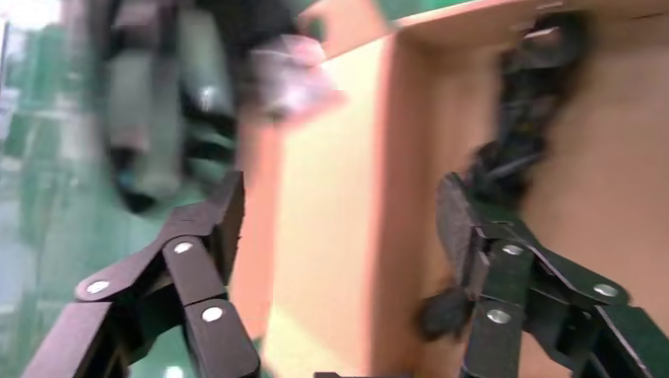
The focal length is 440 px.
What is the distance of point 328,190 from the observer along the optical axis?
1.209ft

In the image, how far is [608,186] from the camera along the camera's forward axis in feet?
0.83

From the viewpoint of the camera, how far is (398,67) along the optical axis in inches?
12.18

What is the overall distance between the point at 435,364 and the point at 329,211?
0.14 metres

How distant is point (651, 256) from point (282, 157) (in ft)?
0.93

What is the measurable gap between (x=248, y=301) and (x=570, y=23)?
343mm

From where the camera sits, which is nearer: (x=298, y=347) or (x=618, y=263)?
(x=618, y=263)

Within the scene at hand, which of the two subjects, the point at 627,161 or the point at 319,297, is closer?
the point at 627,161

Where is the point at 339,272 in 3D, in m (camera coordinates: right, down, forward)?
(0.003, 0.065, 0.347)

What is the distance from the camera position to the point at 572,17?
0.842ft

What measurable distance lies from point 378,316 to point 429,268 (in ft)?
0.17

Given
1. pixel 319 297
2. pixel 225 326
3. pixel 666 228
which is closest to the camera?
pixel 225 326

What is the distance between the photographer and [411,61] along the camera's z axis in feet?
1.05

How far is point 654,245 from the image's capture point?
0.783 feet

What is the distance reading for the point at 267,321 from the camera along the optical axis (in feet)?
1.32

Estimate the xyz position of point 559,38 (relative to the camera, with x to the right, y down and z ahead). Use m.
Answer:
(0.129, -0.087, 0.255)

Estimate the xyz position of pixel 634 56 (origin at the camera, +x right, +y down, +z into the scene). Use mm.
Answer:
(167, -74, 250)

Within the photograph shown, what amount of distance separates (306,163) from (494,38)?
181 millimetres

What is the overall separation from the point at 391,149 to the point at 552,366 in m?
0.17

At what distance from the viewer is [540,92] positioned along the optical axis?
0.889 feet

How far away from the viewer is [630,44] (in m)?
0.25

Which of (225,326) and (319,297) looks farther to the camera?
(319,297)

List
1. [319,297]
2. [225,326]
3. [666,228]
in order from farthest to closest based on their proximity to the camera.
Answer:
[319,297] → [666,228] → [225,326]
